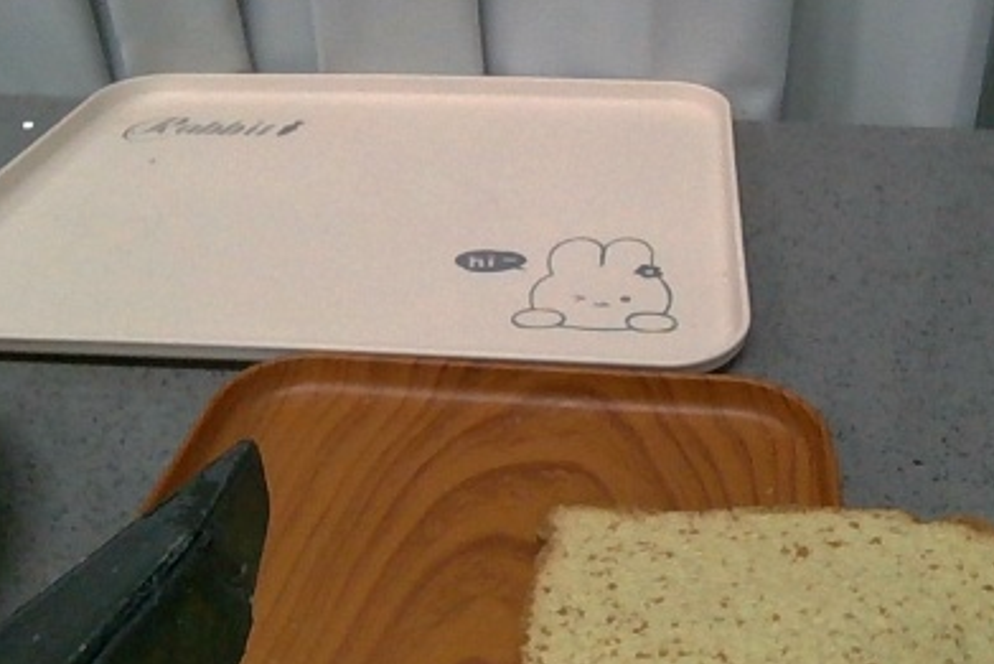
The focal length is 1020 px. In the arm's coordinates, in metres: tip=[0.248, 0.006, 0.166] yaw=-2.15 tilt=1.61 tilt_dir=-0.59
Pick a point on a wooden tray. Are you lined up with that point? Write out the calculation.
Wooden tray: at (405, 507)
Going straight down, the gripper lands: below the picture
Gap right in the picture ~ -0.073 m
Gap up in the picture ~ 0.181 m
Picture right, in the arm's axes = (cos(yaw), sin(yaw)) = (cos(-2.15), sin(-2.15)) = (-0.547, -0.837)
Picture up, in the arm's axes = (-sin(yaw), cos(yaw)) = (0.837, -0.547)
Move = gap right * picture right + gap up * picture up = -0.073 * (-0.547, -0.837) + 0.181 * (0.837, -0.547) = (0.191, -0.038) m
Goal = tip + move = (0.248, 0.006) + (0.191, -0.038) = (0.439, -0.032) m
Distance to move = sqrt(0.191**2 + (-0.038)**2) = 0.195 m
Lined up (within 0.02 m)? 0.195 >= 0.02, so no
